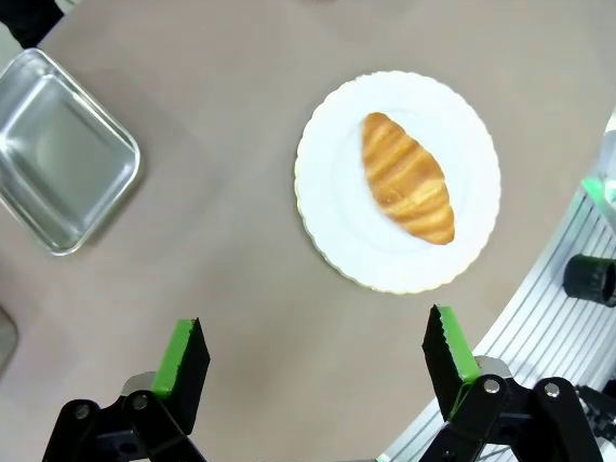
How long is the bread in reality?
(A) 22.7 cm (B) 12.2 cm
(B)
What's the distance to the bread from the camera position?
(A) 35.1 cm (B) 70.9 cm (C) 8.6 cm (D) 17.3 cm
(A)
